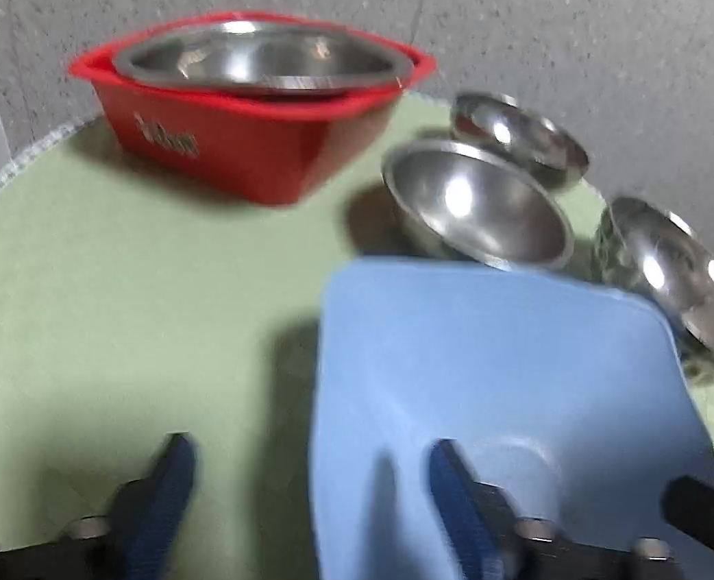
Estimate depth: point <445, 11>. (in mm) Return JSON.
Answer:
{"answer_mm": 525}
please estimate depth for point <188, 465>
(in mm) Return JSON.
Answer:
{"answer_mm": 99}
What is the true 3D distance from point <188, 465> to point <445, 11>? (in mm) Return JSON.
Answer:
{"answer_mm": 643}
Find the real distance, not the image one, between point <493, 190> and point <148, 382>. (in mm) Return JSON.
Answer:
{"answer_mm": 247}
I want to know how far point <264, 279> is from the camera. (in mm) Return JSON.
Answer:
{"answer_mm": 237}
